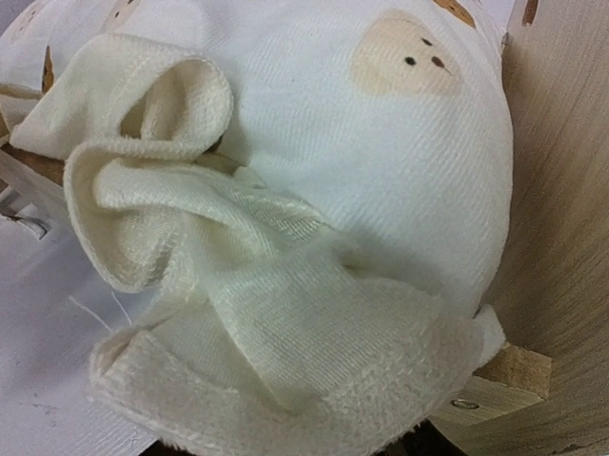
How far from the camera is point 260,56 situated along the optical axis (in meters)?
0.093

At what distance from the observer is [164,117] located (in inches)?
3.50

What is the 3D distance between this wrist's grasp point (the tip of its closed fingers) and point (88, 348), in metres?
0.174

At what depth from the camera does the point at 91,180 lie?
0.264 ft

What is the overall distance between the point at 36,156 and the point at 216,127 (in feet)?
0.320

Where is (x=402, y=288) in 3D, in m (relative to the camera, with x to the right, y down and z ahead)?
(0.021, 0.012, 0.063)

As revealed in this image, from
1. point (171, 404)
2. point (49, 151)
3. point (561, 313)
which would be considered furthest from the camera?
point (49, 151)

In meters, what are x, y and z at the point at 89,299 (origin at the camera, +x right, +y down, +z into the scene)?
(-0.156, 0.053, 0.207)

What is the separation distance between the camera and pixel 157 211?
7.8cm

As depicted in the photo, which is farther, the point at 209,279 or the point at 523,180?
the point at 523,180

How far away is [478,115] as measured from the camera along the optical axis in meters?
0.081

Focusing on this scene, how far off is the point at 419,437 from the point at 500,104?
0.109 metres

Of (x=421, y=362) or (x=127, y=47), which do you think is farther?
(x=127, y=47)

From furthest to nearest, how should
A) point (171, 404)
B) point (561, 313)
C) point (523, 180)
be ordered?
point (523, 180), point (561, 313), point (171, 404)

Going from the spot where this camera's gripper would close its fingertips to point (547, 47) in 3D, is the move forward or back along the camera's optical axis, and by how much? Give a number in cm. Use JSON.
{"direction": "forward", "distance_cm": 3.1}

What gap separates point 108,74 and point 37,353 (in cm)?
21.1

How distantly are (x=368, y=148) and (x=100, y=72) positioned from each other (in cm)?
9.2

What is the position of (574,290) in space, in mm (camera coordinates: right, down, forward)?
(79, 17, 69)

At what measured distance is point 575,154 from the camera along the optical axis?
87mm

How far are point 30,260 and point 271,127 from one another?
0.906 ft

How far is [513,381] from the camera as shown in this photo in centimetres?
6.5

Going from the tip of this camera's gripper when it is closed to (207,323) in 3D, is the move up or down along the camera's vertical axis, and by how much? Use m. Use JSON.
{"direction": "up", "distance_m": 0.032}

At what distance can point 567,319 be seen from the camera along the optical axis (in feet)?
0.220

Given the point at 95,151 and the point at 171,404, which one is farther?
the point at 95,151

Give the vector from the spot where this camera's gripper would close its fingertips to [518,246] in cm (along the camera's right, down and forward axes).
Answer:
(9.3, -4.4, 2.4)

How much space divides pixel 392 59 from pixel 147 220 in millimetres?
78

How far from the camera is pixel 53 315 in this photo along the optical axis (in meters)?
0.196
